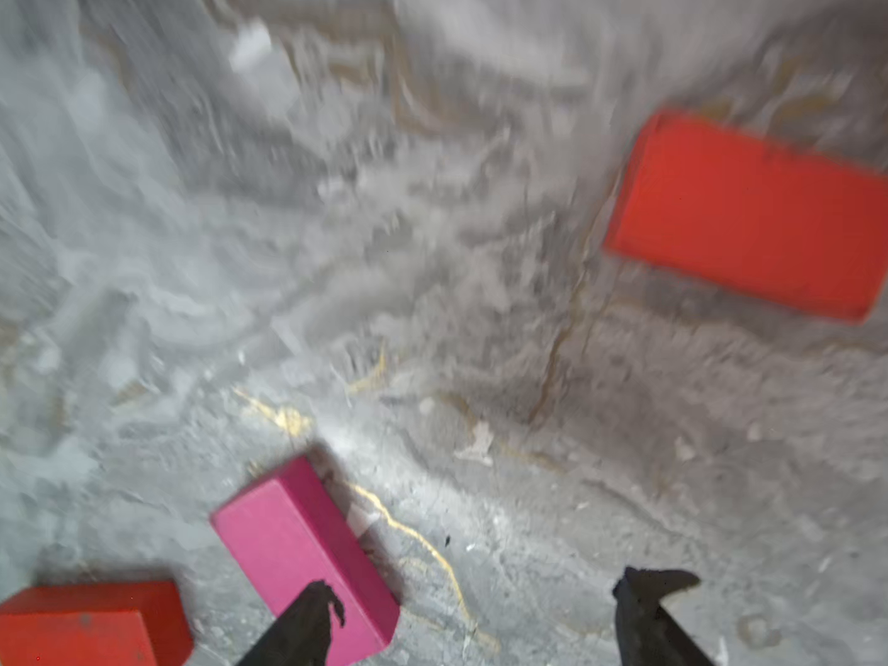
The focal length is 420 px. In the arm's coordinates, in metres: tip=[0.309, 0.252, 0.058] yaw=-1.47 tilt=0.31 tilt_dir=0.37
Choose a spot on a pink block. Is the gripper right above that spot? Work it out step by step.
Pink block: pixel (288, 537)
Spot straight below the gripper: (489, 518)
Offset right in the image: about -0.057 m
Offset up in the image: about 0.000 m
Image right, in the arm's axes = (cos(yaw), sin(yaw)) = (cos(-1.47), sin(-1.47)) = (0.101, -0.995)
Image up, in the arm's axes = (-sin(yaw), cos(yaw)) = (0.995, 0.101)
Move = offset right * image right + offset up * image up = -0.057 * (0.101, -0.995) + 0.000 * (0.995, 0.101) = (-0.006, 0.057) m
Target = tip + move = (0.309, 0.252) + (-0.006, 0.057) = (0.303, 0.309) m
Distance to move = sqrt((-0.006)^2 + 0.057^2) = 0.057 m
Lined up (within 0.02 m)? 0.057 >= 0.02, so no
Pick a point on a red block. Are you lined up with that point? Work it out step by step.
Red block: pixel (87, 634)
Spot straight below the gripper: (489, 518)
Offset right in the image: about -0.130 m
Offset up in the image: about -0.038 m
Image right, in the arm's axes = (cos(yaw), sin(yaw)) = (cos(-1.47), sin(-1.47)) = (0.101, -0.995)
Image up, in the arm's axes = (-sin(yaw), cos(yaw)) = (0.995, 0.101)
Move = offset right * image right + offset up * image up = -0.130 * (0.101, -0.995) + (-0.038) * (0.995, 0.101) = (-0.051, 0.126) m
Target = tip + move = (0.309, 0.252) + (-0.051, 0.126) = (0.258, 0.378) m
Distance to move = sqrt((-0.051)^2 + 0.126^2) = 0.136 m
Lined up (within 0.02 m)? 0.136 >= 0.02, so no
